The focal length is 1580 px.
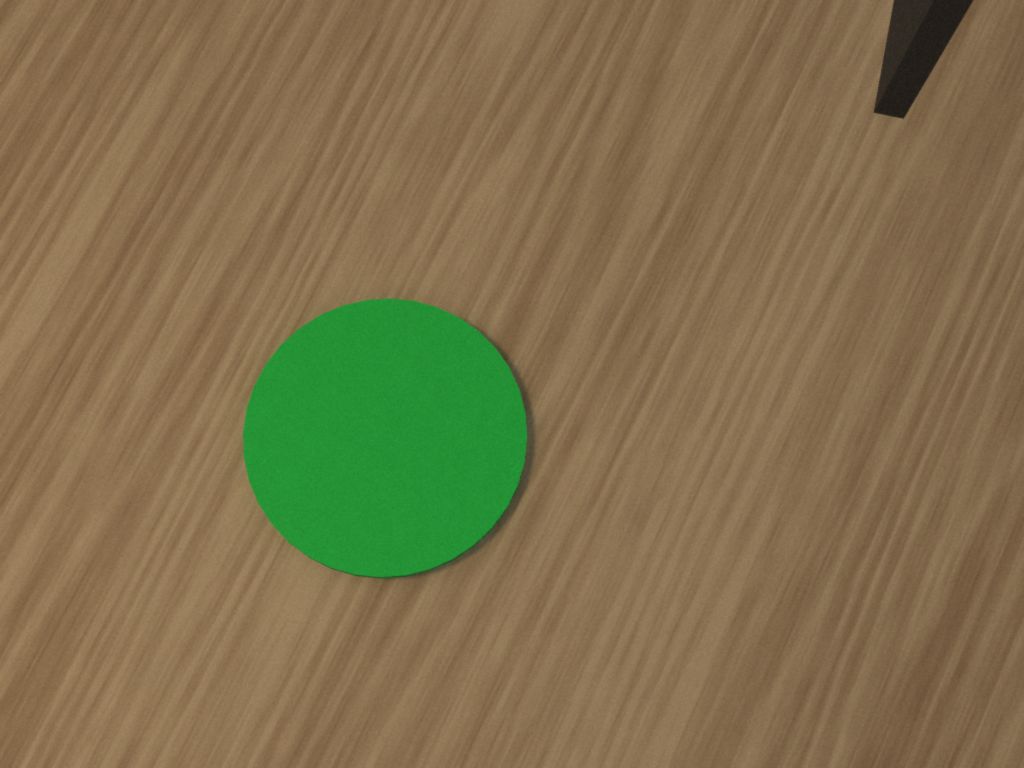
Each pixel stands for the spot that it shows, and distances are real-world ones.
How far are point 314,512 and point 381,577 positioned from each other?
0.094 ft

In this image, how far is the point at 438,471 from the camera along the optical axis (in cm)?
48.2

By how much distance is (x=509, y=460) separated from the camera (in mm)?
483

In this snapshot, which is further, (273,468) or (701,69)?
(701,69)

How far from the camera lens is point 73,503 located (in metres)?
0.485

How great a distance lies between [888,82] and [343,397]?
7.51 inches

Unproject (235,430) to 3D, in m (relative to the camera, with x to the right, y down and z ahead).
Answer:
(-0.086, 0.014, 0.490)

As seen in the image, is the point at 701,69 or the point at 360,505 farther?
the point at 701,69

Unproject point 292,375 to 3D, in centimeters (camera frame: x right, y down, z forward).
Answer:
(-6.8, -0.3, 49.0)

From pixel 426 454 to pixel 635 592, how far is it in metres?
0.076

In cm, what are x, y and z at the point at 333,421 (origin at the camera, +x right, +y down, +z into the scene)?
(-5.5, 1.2, 48.6)

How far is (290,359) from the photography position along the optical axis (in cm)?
49.1

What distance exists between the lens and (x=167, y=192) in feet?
1.669

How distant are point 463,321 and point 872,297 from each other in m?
0.130

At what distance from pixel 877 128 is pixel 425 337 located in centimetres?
16.2

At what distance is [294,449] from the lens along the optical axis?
1.589 feet

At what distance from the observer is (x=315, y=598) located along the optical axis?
47.8 centimetres

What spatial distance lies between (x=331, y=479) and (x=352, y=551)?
2.3cm

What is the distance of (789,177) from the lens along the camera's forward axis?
509mm

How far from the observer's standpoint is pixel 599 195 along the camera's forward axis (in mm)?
508
